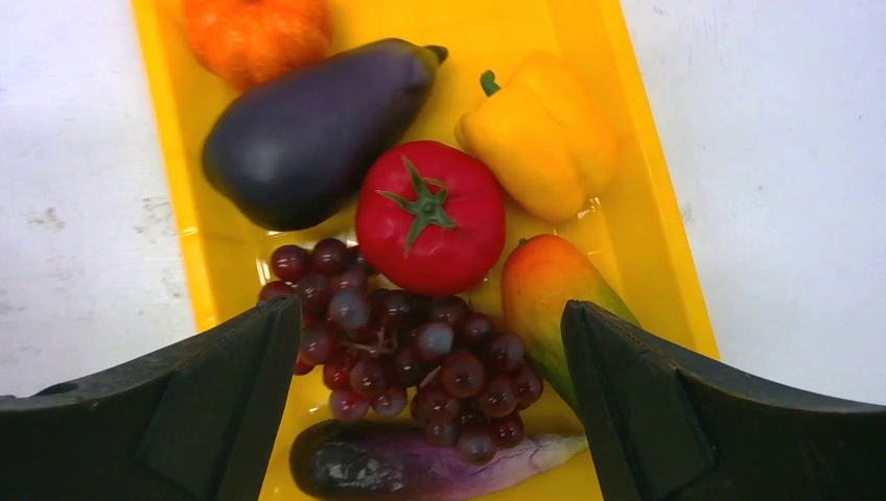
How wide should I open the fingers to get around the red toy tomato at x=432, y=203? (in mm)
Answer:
roughly 78 mm
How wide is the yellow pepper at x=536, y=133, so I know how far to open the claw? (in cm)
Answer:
roughly 6.4 cm
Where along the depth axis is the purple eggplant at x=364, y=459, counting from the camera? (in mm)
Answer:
roughly 232 mm
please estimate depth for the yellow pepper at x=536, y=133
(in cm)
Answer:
roughly 22.4 cm
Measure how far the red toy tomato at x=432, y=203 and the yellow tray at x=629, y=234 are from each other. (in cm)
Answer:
roughly 11.8 cm
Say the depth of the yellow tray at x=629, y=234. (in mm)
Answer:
roughly 256 mm
